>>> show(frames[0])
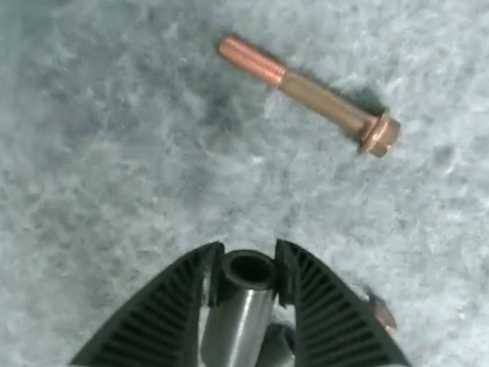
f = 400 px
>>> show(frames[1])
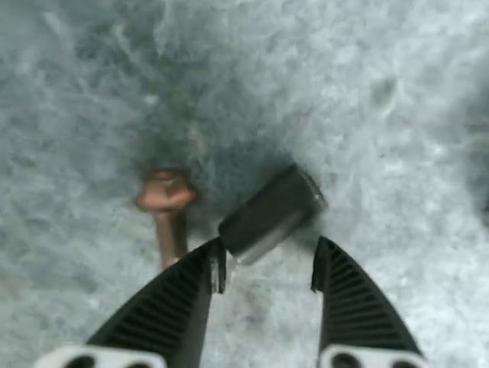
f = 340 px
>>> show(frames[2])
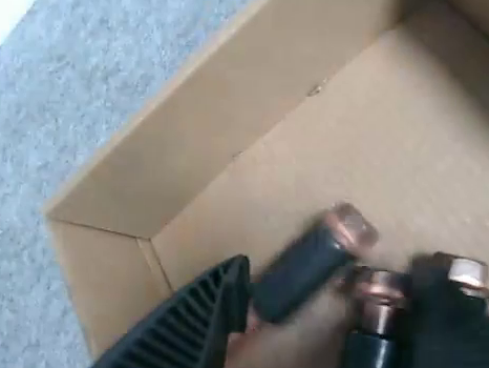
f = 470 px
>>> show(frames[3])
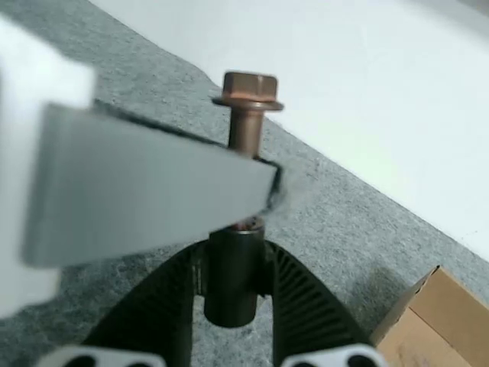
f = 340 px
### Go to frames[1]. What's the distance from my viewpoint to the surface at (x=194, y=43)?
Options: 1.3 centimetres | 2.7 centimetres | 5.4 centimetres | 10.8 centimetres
10.8 centimetres

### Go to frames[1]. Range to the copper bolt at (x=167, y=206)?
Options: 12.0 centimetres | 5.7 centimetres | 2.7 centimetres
12.0 centimetres

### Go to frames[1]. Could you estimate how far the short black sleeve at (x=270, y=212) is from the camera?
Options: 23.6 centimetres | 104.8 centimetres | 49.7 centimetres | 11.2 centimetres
11.2 centimetres

